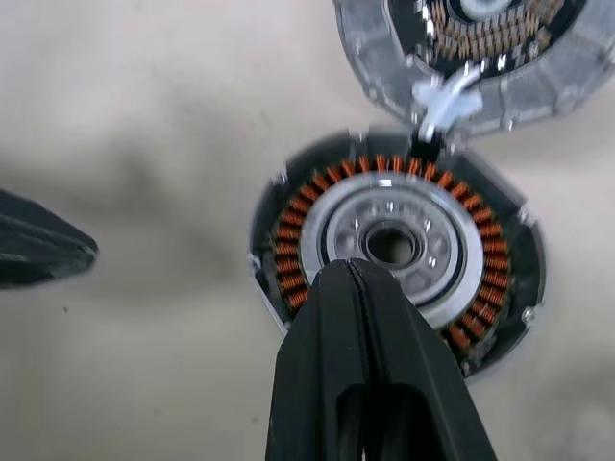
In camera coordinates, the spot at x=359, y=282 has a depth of 8cm.
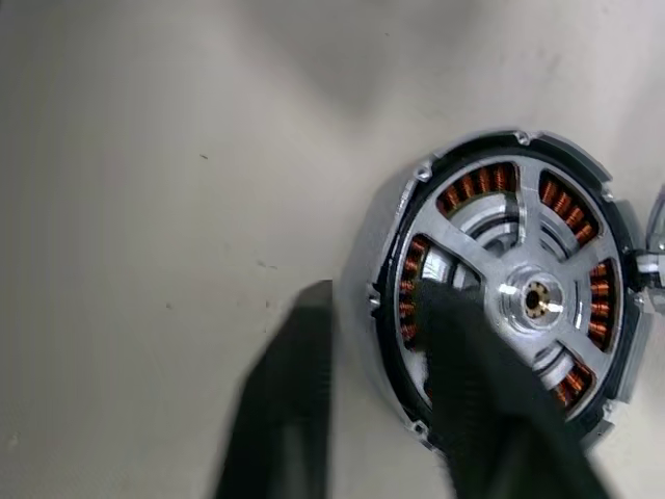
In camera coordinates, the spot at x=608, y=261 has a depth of 12cm.
